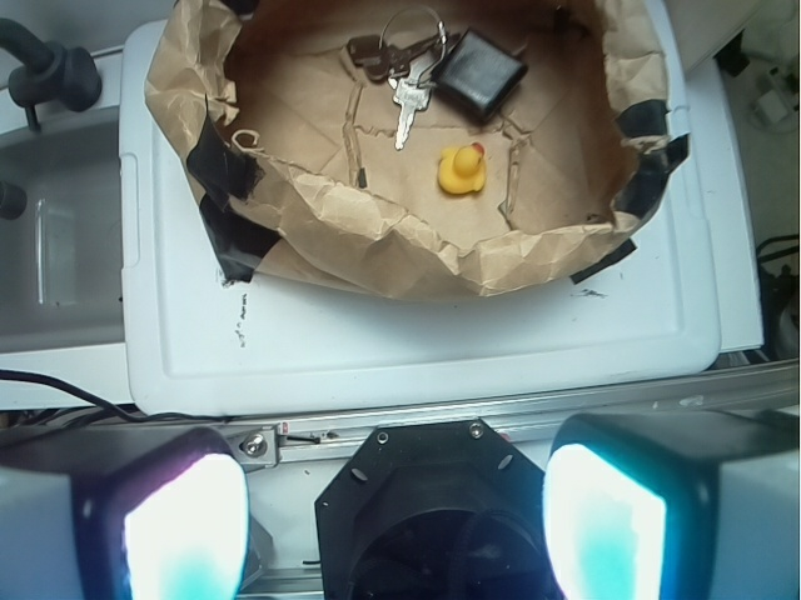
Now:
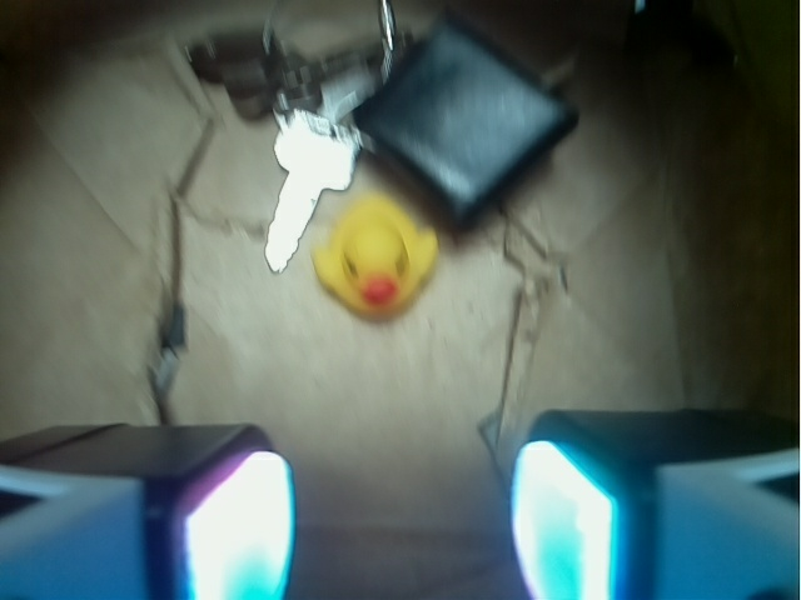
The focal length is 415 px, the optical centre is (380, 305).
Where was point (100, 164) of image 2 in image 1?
[311, 109]
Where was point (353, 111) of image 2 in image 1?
[429, 73]
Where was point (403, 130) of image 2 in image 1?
[456, 79]
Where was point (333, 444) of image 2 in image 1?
[435, 220]
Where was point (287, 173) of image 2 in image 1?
[400, 106]
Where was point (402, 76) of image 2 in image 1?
[452, 57]
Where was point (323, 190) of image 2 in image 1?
[418, 112]
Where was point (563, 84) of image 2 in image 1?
[522, 53]
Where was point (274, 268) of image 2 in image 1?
[398, 148]
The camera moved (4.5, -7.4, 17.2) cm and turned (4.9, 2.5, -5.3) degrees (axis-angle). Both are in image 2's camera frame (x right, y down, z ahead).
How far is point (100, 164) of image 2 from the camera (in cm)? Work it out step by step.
Match in image 1: (311, 109)
Lens distortion: too large to triangulate
Estimated depth ≈ 13.6 cm
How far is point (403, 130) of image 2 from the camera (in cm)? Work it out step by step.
Match in image 1: (456, 79)
Lens distortion: small
Without the rotation = (456, 79) rotated by (-4.9, -2.5, 5.3) degrees = (453, 131)
Disparity in x = 453 − 403 = 50 px
Pixels from centre = 453 − 380 = 73 px
Depth = (focal length × move right − pixels from centre × move ahead) / disparity = (415 × 4.5 − 73 × 17.2) / 50 = (1867.5 − 1255.6) / 50 = 611.9 / 50 = 12.2 cm
